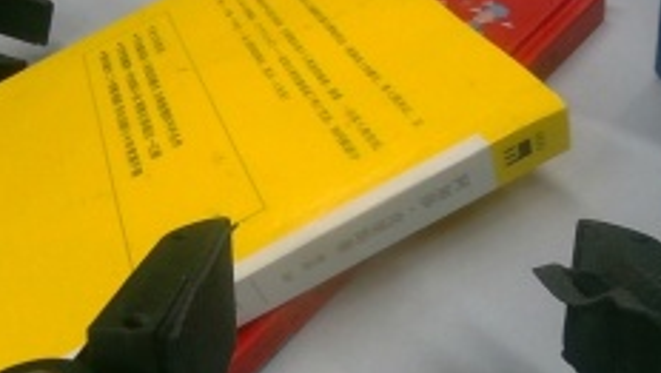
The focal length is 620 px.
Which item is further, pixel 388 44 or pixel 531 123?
pixel 388 44

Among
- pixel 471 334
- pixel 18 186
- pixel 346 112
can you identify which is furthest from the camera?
pixel 18 186

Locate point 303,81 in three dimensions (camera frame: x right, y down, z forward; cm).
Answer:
(-0.7, -2.9, 17.1)

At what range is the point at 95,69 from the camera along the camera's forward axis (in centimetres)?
21.1

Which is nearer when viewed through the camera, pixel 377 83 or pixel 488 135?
pixel 488 135

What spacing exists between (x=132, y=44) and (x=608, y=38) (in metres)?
0.155

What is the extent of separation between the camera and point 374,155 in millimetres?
144

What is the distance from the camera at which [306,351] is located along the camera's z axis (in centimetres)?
14.5

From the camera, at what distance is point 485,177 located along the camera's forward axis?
0.140 meters

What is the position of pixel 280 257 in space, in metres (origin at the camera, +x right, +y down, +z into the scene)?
(-0.011, 0.015, 0.133)

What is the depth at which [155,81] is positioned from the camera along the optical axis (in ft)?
0.641

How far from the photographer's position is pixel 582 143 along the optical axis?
0.536 feet

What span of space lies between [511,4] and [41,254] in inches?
6.07

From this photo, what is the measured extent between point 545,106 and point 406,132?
3.2cm

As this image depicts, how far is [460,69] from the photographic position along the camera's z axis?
0.155 m

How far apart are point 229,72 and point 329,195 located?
64 millimetres

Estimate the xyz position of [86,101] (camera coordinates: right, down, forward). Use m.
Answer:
(-0.077, -0.027, 0.199)

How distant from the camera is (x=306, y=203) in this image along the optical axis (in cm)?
14.0

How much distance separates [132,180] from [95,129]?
0.104 ft

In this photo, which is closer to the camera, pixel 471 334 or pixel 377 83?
pixel 471 334

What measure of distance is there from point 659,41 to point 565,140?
0.047m

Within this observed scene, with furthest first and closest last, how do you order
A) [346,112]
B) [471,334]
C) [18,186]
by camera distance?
[18,186] > [346,112] > [471,334]

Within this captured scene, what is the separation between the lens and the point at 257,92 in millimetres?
174
